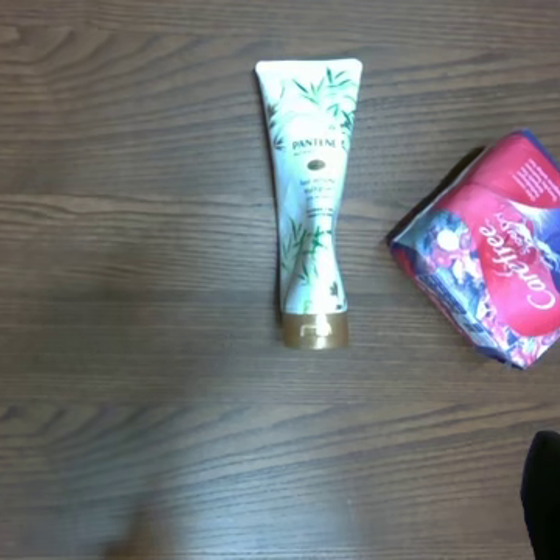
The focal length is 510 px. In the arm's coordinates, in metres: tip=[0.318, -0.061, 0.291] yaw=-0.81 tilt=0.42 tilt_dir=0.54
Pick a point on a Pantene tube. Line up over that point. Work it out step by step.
Pantene tube: at (307, 87)
Spot straight below the gripper: (210, 305)
Offset right in the image ≈ 0.068 m
Offset up in the image ≈ 0.160 m
Image right, in the arm's axes = (cos(yaw), sin(yaw)) = (cos(-0.81), sin(-0.81)) = (0.689, -0.724)
Image up, in the arm's axes = (-sin(yaw), cos(yaw)) = (0.724, 0.689)
Move = offset right · image right + offset up · image up = 0.068 · (0.689, -0.724) + 0.160 · (0.724, 0.689) = (0.163, 0.061) m
Target = tip + move = (0.318, -0.061) + (0.163, 0.061) = (0.481, 0.000) m
Distance to move = √(0.163² + 0.061²) = 0.174 m
Lined up already (within 0.02 m)? 0.174 ≥ 0.02, so no
